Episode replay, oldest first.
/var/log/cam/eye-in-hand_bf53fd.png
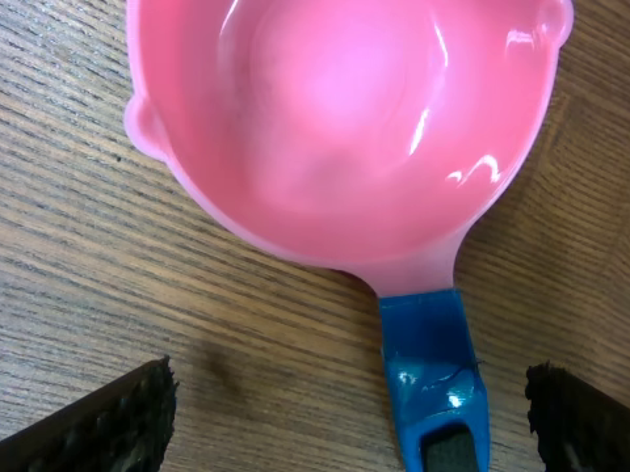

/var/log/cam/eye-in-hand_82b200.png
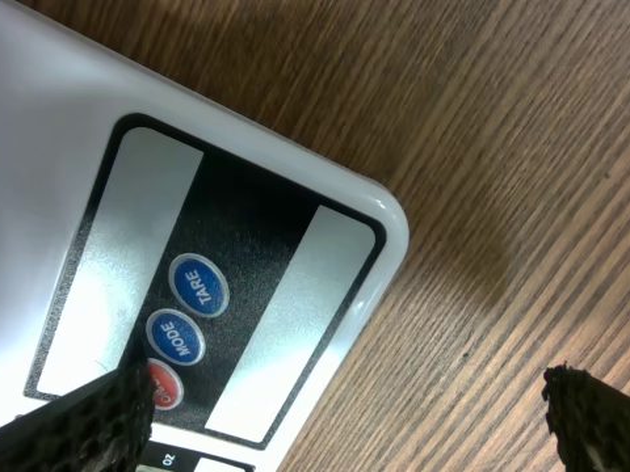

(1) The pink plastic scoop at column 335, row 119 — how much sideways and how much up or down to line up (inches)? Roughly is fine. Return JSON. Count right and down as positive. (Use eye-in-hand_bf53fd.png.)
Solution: {"right_in": 0, "down_in": -2}
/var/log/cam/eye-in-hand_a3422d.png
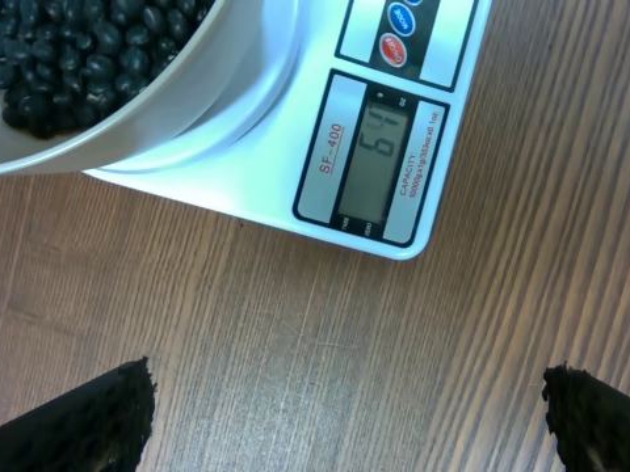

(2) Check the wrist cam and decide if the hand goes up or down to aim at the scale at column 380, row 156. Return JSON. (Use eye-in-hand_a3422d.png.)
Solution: {"value": "up"}
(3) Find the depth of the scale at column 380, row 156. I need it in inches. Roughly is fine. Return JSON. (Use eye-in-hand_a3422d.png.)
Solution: {"value_in": 7}
